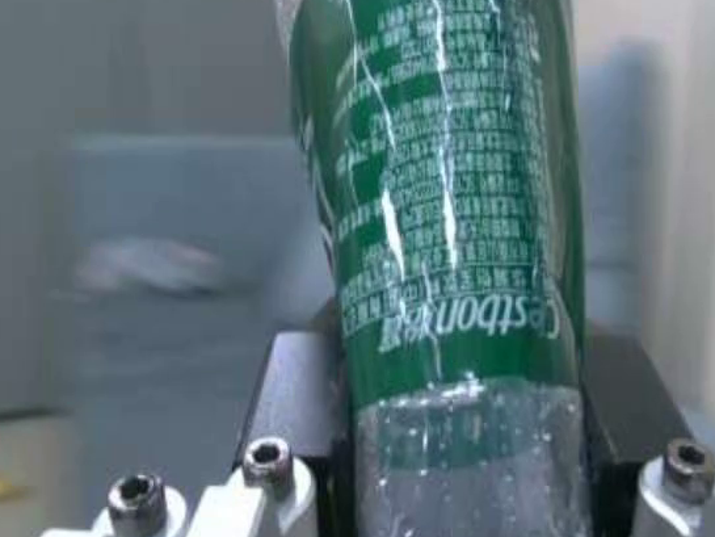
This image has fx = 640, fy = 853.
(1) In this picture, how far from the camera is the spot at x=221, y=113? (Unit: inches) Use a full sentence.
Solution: From the viewpoint of this photo, the spot at x=221, y=113 is 65.3 in away.
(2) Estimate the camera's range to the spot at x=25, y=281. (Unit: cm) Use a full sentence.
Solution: Seen from the camera, the spot at x=25, y=281 lies at a depth of 170.5 cm.
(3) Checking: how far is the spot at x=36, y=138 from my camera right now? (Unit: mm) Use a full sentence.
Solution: Along the camera's viewing axis, the spot at x=36, y=138 is 1653 mm out.
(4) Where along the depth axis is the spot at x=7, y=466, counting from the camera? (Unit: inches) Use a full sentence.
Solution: The camera sees the spot at x=7, y=466 at a depth of 60.1 in.
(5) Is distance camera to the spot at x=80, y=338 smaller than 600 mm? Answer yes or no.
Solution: no
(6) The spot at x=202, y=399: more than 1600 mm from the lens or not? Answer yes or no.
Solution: no
